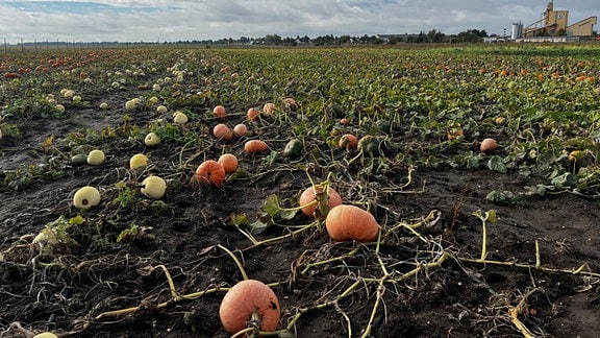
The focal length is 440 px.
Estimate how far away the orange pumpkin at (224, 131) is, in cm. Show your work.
Edges: (212, 132), (233, 132)
Real span ≈ 31.0 cm
Span in the image = 233 - 212 = 21 px
Distance = focal length * real span / span in the image = 440 * 31.0 / 21 = 649.5 cm
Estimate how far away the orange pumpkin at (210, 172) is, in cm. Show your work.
Edges: (194, 174), (226, 174)
Real span ≈ 33.1 cm
Span in the image = 226 - 194 = 32 px
Distance = focal length * real span / span in the image = 440 * 33.1 / 32 = 455.1 cm
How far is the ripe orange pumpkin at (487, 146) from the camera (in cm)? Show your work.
Edges: (479, 145), (498, 145)
Real span ≈ 24.2 cm
Span in the image = 498 - 479 = 19 px
Distance = focal length * real span / span in the image = 440 * 24.2 / 19 = 560.4 cm
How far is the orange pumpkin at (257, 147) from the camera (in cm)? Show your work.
Edges: (243, 147), (268, 146)
Real span ≈ 33.2 cm
Span in the image = sqrt((268 - 243)^2 + (147 - 146)^2) = 25 px
Distance = focal length * real span / span in the image = 440 * 33.2 / 25 = 584.3 cm
